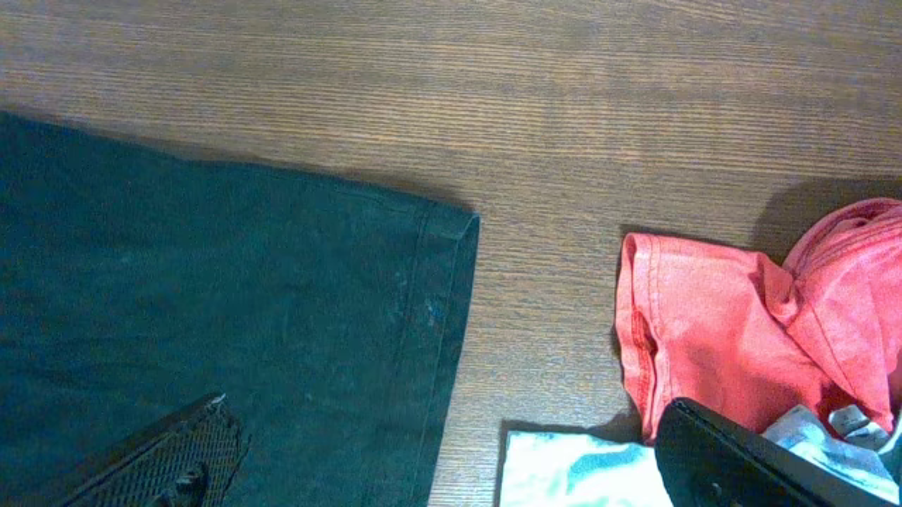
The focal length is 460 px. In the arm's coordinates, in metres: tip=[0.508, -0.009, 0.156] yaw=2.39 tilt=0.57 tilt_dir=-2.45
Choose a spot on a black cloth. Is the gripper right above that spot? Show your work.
Black cloth: at (264, 283)
Spot straight below the gripper: (424, 355)
Gap right in the image ≈ -0.088 m
Gap up in the image ≈ 0.038 m
Image right, in the arm's axes = (cos(yaw), sin(yaw)) = (cos(2.39), sin(2.39)) = (-0.731, 0.683)
Image up, in the arm's axes = (-sin(yaw), cos(yaw)) = (-0.683, -0.731)
Move = gap right · image right + gap up · image up = -0.088 · (-0.731, 0.683) + 0.038 · (-0.683, -0.731) = (0.038, -0.088) m
Target = tip + move = (0.508, -0.009) + (0.038, -0.088) = (0.546, -0.097) m
Distance to move = √(0.038² + (-0.088)²) = 0.096 m
Lined up (within 0.02 m)? 0.096 ≥ 0.02, so no
